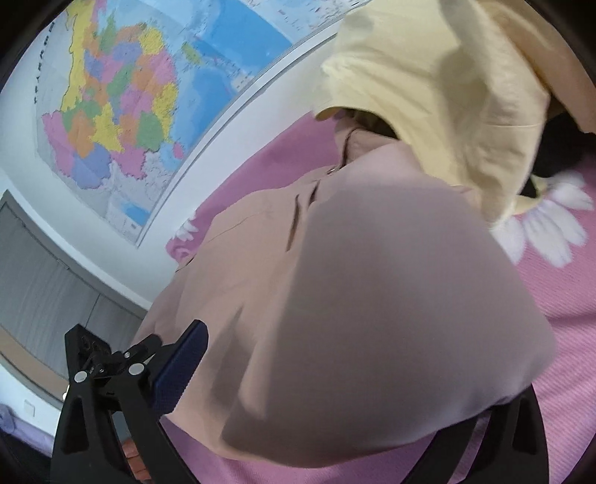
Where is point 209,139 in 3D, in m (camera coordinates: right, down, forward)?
(-0.149, -0.191, 0.322)

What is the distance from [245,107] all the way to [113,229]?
68.2 cm

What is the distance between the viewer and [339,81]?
0.445 feet

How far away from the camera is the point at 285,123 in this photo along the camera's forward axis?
0.942 feet

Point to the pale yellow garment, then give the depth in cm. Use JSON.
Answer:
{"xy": [447, 85], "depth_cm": 9.5}

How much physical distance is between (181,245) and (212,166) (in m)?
0.279

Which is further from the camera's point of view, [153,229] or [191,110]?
[153,229]

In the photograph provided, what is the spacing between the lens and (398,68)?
0.110m

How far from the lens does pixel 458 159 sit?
10.9 centimetres

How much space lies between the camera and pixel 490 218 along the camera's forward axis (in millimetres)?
94

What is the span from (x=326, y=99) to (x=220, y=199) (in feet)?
1.046

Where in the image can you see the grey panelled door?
(44, 275)

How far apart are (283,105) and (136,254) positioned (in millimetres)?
781

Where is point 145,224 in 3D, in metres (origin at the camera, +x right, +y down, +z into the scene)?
(-0.450, -0.089, 0.553)

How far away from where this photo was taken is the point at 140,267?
2.635 feet

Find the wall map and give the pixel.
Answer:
(123,96)

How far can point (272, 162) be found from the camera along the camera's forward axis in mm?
324

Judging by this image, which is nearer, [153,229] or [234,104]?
[234,104]

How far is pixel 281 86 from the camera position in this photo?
24.2 cm

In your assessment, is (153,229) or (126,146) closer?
(126,146)
